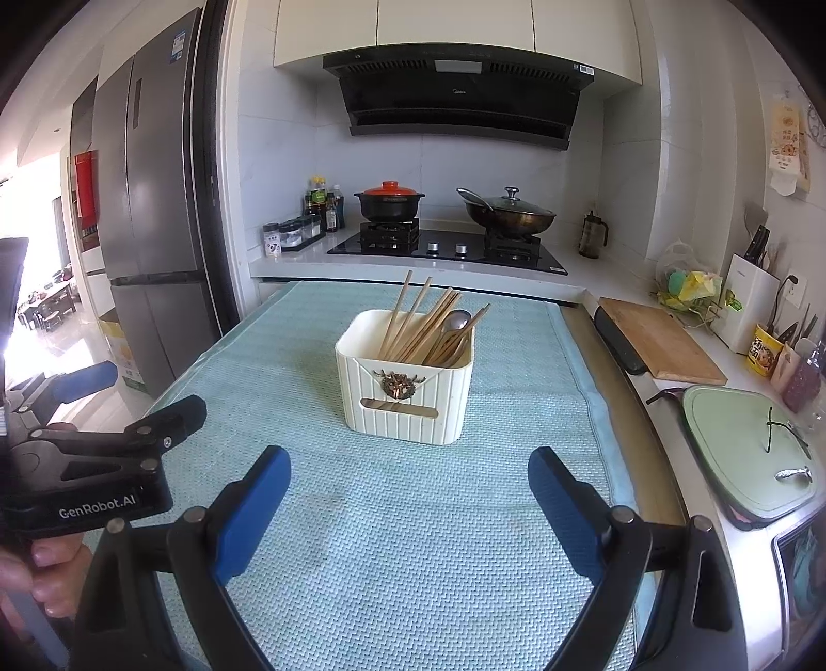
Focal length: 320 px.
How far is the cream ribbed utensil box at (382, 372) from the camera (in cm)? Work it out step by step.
Actual size ≈ 15.3 cm
Endpoints: (337, 365), (468, 386)
Size in pixels = sqrt((468 - 337)^2 + (386 - 365)^2) = 133 px
Distance from the camera = focal length * actual size / size in pixels = 320 * 15.3 / 133 = 36.8 cm
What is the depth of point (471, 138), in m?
1.06
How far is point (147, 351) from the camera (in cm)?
120.6
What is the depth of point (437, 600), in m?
0.23
